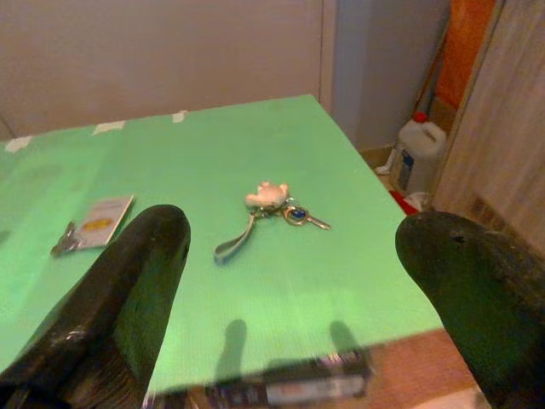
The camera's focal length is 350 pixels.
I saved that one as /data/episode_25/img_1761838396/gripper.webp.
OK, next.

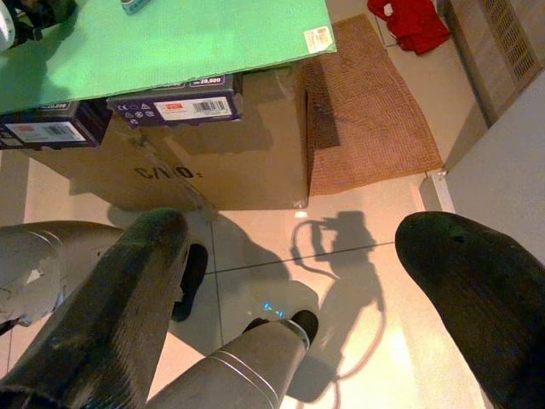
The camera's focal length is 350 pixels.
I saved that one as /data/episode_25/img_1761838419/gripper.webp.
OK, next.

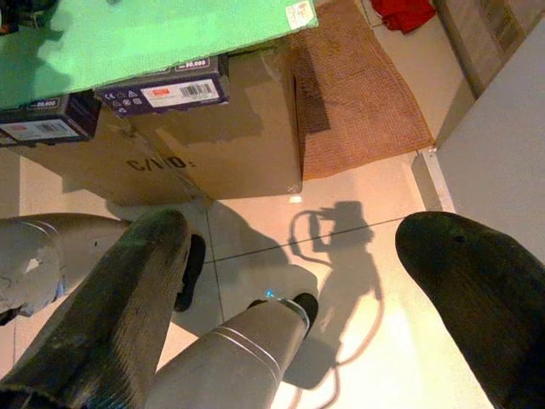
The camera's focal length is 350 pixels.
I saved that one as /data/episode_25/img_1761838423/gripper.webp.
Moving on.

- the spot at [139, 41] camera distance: 351 millimeters
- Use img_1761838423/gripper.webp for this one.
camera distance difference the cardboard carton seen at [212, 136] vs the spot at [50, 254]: 214 millimeters
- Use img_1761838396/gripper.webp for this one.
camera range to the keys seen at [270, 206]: 364 millimeters
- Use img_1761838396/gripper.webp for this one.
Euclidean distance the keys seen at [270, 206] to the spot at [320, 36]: 723 millimeters
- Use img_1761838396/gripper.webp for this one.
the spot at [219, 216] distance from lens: 365 millimeters
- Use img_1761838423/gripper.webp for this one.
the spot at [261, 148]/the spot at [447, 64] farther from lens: the spot at [447, 64]
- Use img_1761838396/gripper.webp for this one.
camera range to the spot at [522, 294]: 62 millimeters
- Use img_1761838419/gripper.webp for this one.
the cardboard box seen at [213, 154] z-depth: 563 millimeters
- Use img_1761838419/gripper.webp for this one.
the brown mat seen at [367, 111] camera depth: 866 millimeters
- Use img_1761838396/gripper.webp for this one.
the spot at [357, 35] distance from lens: 925 millimeters
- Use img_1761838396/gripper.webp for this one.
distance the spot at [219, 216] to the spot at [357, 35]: 787 millimeters
